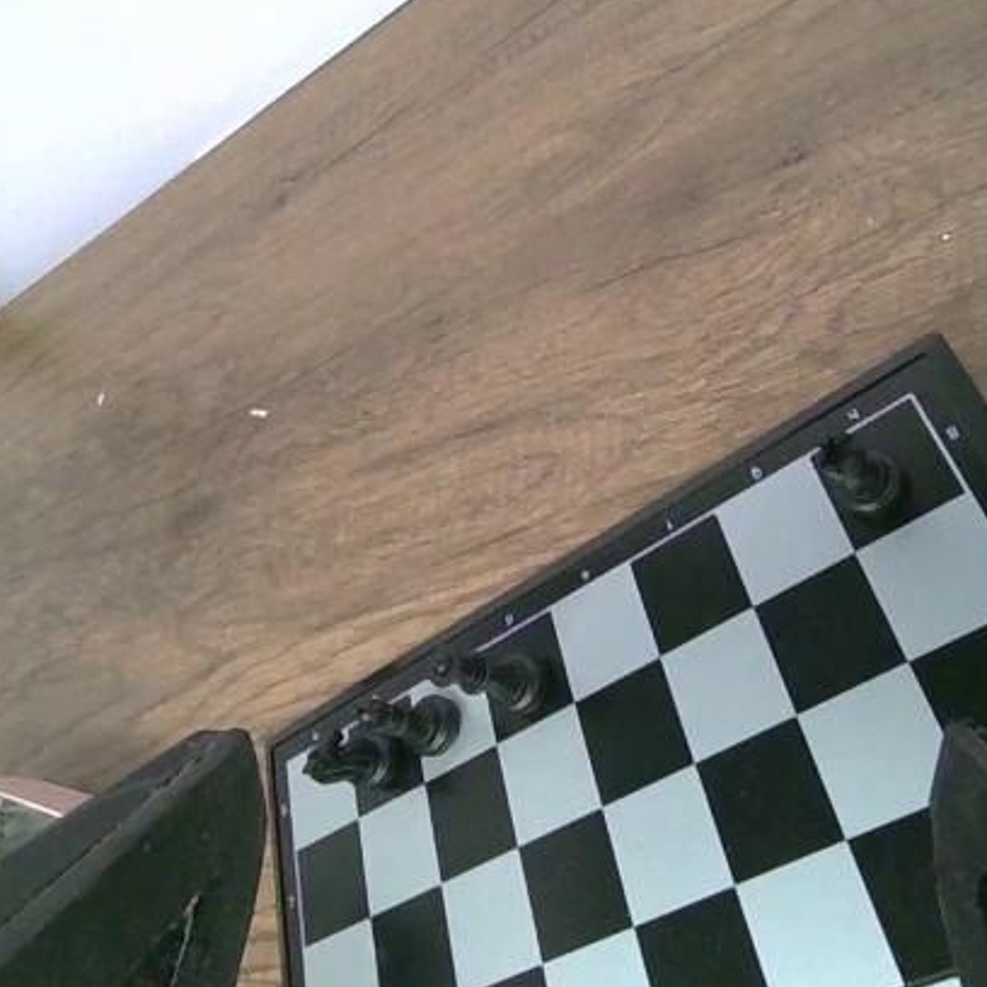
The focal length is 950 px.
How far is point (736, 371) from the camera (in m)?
0.31
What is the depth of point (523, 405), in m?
0.36
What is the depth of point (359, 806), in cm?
31.9
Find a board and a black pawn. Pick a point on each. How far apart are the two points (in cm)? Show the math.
Board: pixel (685, 847), depth ≈ 24.5 cm
Black pawn: pixel (514, 680), depth ≈ 28.3 cm
Difference in the image plane ≈ 5.9 cm
Depth difference = 28.3 - 24.5 = 3.8 cm
Total distance = sqrt(difference in the image plane^2 + depth difference^2) = sqrt(5.9^2 + 3.8^2) = 7.0 cm
